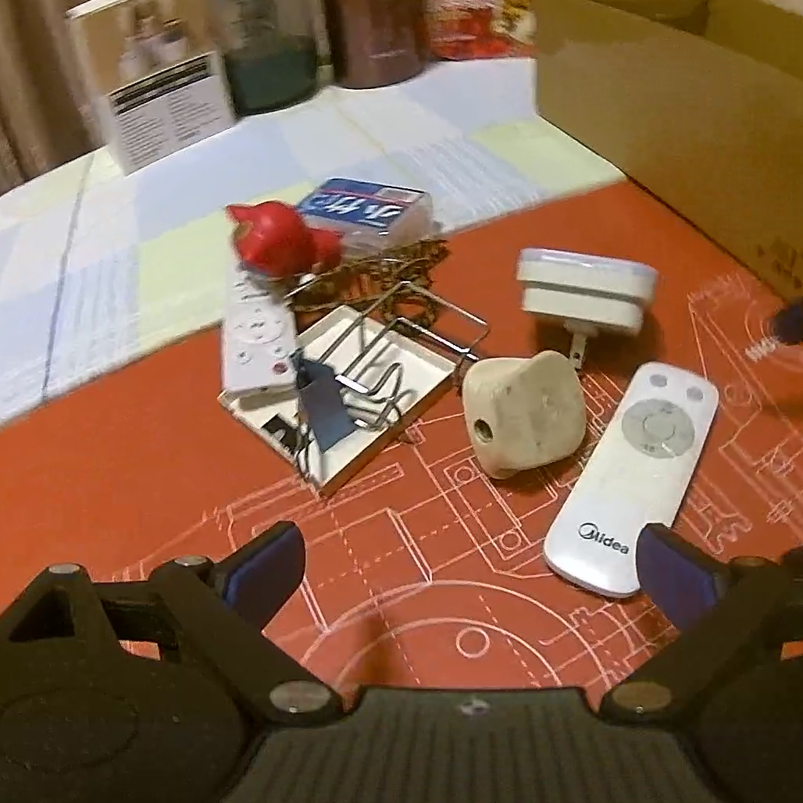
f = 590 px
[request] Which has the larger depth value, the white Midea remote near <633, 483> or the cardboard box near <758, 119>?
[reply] cardboard box
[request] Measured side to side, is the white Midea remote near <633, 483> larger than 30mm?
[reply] yes
